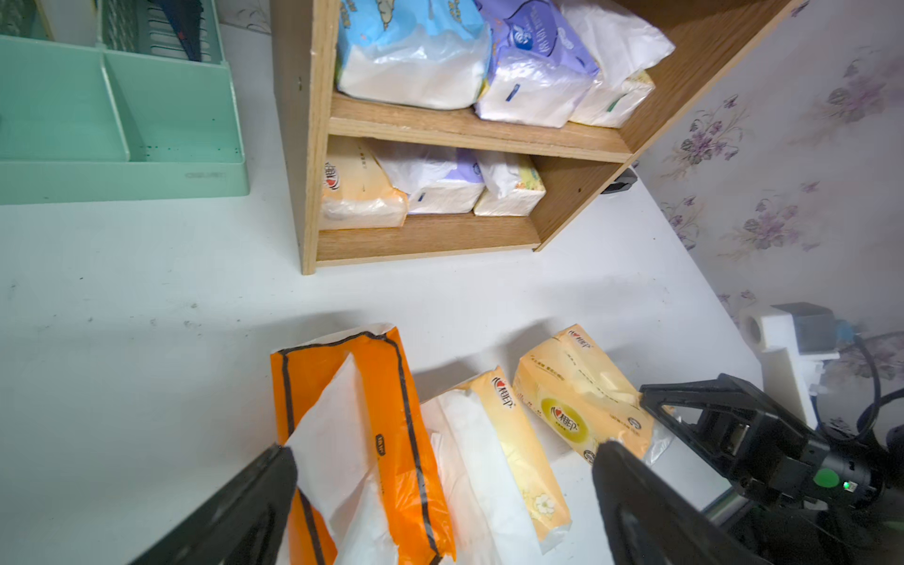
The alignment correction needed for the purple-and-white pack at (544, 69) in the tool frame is 0.069 m to the right and 0.111 m up.
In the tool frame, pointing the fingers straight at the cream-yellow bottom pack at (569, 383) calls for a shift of 0.116 m to the right and 0.130 m down.
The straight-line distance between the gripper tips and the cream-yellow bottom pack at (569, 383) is 0.238 m.
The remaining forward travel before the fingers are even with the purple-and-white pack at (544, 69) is 0.201 m.
